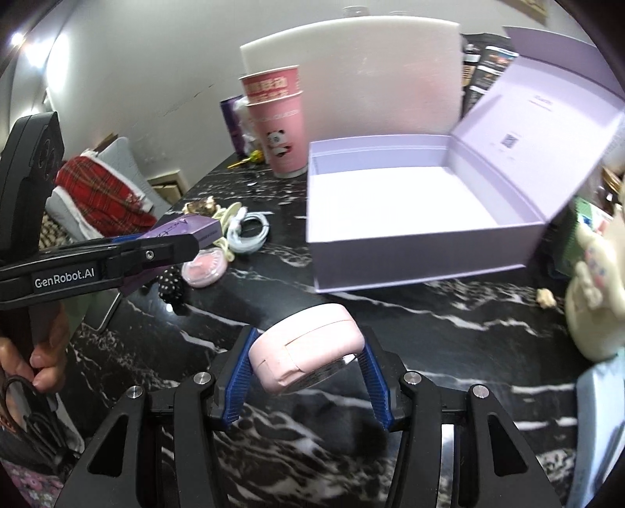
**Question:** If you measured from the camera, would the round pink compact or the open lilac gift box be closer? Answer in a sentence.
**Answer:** The round pink compact is closer.

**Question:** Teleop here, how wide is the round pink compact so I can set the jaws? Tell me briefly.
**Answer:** Probably around 22 millimeters.

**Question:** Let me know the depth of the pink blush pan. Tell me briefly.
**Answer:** 246 millimeters, roughly.

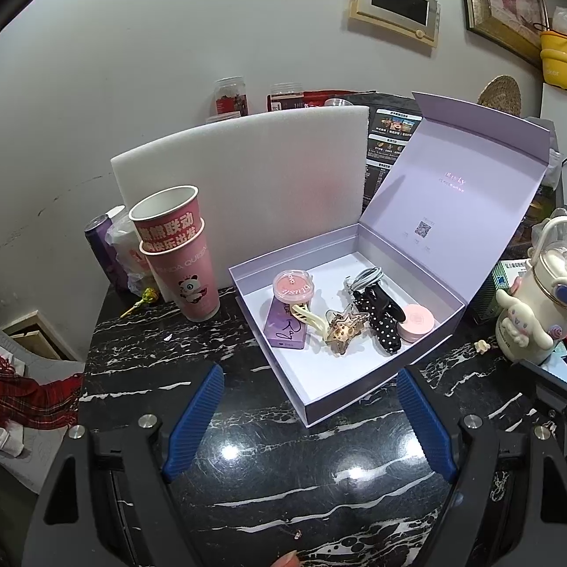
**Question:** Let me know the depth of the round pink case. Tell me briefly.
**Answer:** 312 millimeters, roughly.

